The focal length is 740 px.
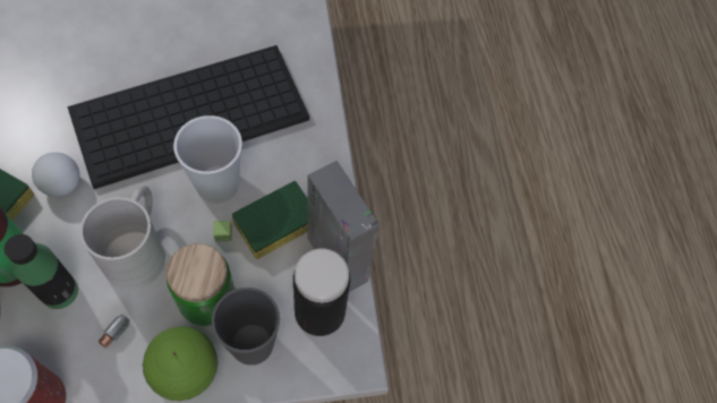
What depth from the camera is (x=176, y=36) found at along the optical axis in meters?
1.09

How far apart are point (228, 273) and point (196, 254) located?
0.04m

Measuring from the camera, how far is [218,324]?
2.678 ft

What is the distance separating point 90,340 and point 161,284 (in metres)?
0.10

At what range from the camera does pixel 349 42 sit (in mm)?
1904

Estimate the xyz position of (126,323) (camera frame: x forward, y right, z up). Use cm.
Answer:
(87.9, -27.6, -14.5)

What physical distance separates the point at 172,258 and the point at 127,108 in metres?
0.28

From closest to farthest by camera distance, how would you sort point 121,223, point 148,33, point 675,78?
point 121,223
point 148,33
point 675,78

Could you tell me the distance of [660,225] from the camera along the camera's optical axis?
1727 millimetres

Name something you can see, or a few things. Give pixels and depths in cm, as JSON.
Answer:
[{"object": "box", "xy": [341, 221], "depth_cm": 77.9}, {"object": "plug", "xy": [114, 331], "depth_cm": 87.1}, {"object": "ball", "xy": [56, 174], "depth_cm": 91.9}, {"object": "sponge", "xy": [273, 220], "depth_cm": 93.4}]

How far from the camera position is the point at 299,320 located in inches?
34.55

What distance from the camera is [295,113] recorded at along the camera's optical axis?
102.3 cm

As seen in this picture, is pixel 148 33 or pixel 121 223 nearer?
pixel 121 223

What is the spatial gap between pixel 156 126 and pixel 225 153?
0.373 ft

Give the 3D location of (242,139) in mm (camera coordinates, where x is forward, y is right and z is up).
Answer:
(1009, -157, 83)

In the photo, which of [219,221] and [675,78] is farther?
[675,78]

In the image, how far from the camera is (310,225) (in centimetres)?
90.4

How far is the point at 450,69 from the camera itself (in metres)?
1.89
